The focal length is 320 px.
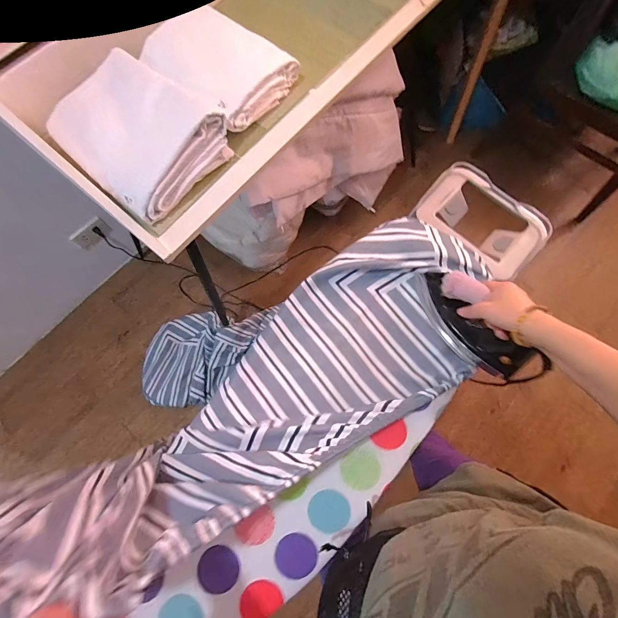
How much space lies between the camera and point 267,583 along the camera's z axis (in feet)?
1.553

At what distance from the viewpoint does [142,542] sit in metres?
0.395

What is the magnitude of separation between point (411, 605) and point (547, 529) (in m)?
0.116

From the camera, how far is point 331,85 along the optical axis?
688mm

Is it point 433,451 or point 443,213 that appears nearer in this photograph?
point 443,213

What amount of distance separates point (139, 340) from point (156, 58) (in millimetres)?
1020

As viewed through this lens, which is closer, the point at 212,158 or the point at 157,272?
the point at 212,158

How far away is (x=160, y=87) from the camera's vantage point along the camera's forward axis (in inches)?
22.67

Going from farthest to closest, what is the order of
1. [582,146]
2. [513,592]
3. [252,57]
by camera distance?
[582,146], [252,57], [513,592]

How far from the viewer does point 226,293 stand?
4.448 ft

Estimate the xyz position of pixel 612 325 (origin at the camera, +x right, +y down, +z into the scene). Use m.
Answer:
(1.293, 0.069, 1.362)

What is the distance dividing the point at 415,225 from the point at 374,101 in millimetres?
522

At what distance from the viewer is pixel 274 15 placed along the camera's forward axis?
759mm

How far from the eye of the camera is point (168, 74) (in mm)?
595

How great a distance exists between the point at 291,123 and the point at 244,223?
51.0 cm

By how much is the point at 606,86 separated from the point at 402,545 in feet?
4.767

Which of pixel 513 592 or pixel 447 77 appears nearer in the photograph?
pixel 513 592

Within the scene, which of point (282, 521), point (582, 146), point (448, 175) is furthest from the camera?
point (582, 146)

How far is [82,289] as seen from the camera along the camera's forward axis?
1297 millimetres

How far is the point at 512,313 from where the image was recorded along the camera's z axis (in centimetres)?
43.6

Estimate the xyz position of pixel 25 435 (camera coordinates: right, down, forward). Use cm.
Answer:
(-102.2, 45.6, 115.4)

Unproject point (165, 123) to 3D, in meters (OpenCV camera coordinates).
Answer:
(-0.251, -0.325, 0.560)

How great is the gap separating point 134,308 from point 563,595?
1.435 metres
